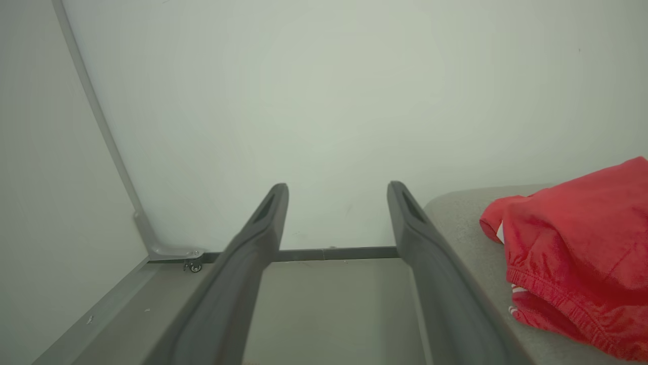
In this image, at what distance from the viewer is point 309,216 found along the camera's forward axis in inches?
34.10

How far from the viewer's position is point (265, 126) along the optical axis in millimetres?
745

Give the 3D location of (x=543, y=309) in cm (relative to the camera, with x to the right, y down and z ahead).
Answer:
(21.1, 10.5, 23.6)

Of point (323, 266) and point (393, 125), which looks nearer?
point (393, 125)

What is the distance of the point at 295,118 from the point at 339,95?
142mm

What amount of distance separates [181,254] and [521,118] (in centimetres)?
117.4

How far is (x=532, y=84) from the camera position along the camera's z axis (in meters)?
0.591

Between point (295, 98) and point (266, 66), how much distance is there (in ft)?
0.363

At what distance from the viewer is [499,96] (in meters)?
0.615

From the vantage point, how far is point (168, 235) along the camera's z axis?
98.0 cm

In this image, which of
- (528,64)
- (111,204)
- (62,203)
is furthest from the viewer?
(111,204)

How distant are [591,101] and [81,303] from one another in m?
1.475

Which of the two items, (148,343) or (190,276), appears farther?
(190,276)

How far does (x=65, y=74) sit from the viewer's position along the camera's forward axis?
705mm

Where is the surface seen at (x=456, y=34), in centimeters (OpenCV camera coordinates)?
(30.1, -38.7, 57.0)

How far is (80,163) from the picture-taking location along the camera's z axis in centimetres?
74.0

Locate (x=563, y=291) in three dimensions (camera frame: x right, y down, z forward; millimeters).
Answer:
(220, 83, 224)

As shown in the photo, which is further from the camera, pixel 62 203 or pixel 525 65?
pixel 62 203

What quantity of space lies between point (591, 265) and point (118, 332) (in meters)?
1.078

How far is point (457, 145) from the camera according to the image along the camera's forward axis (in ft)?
2.273

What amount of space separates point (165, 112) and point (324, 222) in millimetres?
614

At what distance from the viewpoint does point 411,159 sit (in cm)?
72.9

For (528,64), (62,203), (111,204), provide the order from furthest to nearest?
(111,204) > (62,203) > (528,64)
